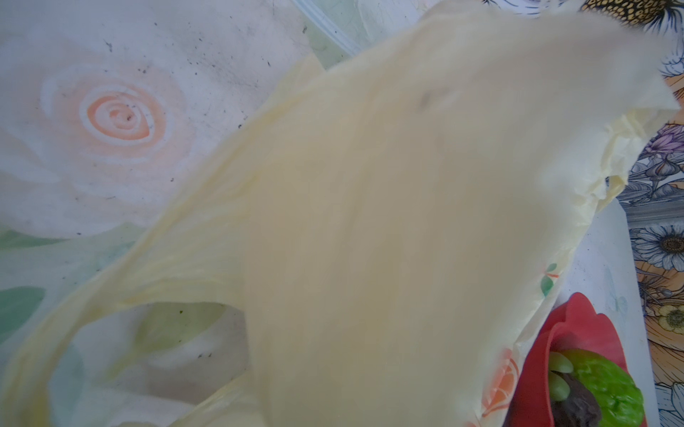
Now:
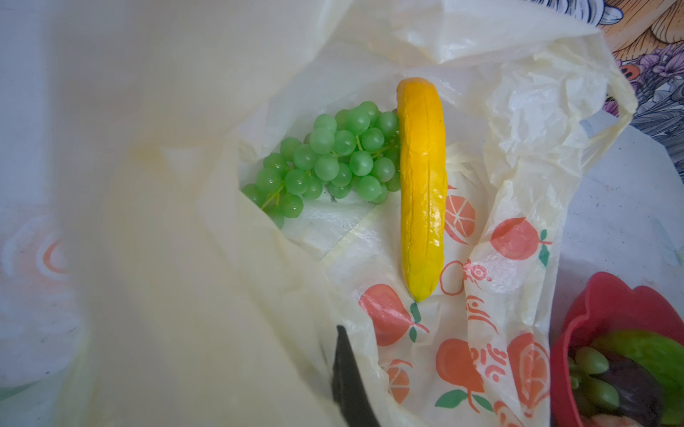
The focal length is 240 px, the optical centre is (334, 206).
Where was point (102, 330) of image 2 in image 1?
[145, 207]
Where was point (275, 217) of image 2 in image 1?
hidden
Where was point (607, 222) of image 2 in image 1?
[576, 259]
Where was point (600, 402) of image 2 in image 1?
[558, 395]
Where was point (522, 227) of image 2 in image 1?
hidden
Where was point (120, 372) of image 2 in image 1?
[160, 255]
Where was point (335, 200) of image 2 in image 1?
hidden
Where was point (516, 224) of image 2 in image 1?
hidden
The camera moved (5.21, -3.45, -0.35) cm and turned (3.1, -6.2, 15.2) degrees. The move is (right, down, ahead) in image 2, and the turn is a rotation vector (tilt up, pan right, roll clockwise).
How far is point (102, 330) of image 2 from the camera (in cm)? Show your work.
Same point in image 1: (145, 207)
Lens distortion: small, but non-square pixels can throw off triangulation
Depth ≈ 13.5 cm
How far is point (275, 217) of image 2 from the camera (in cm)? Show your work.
Same point in image 1: hidden, so can't triangulate
Depth ≈ 17.9 cm
